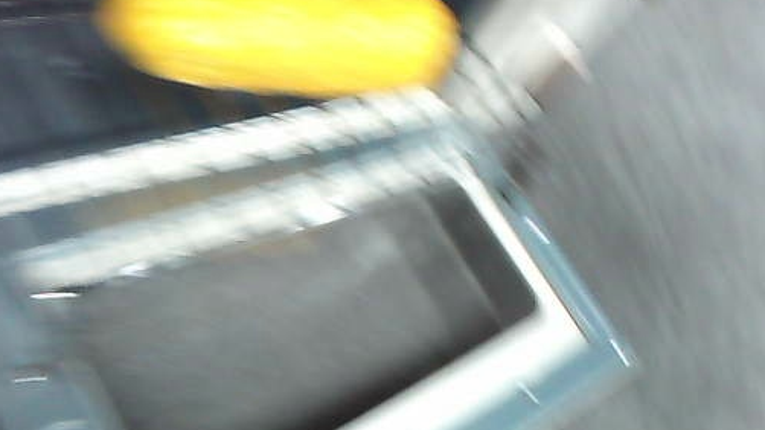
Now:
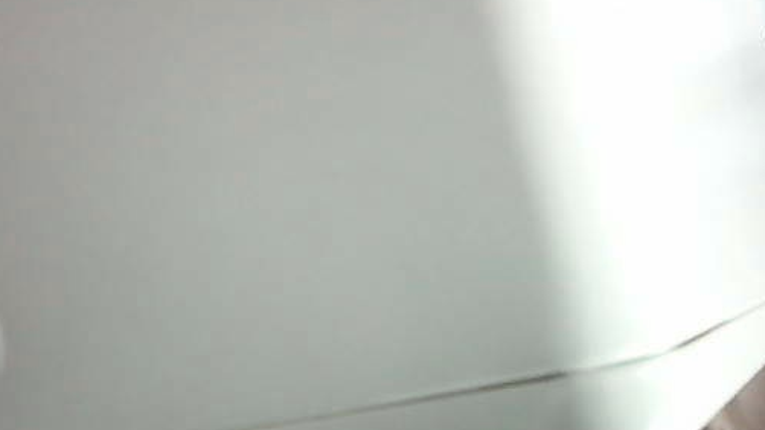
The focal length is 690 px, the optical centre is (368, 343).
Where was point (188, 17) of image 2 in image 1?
out of view
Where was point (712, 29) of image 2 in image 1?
out of view
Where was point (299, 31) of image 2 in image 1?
out of view
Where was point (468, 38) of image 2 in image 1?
out of view
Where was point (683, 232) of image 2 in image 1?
out of view
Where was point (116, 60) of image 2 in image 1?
out of view
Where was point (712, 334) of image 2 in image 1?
out of view
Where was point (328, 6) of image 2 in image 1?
out of view
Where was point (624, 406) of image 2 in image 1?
out of view
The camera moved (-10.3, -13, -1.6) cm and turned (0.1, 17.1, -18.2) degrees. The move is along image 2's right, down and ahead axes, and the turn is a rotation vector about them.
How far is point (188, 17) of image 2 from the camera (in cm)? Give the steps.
Same point in image 1: out of view, so can't triangulate
Estimated depth: about 11.1 cm
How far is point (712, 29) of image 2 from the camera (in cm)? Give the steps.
Same point in image 1: out of view, so can't triangulate
Estimated depth: about 14.9 cm
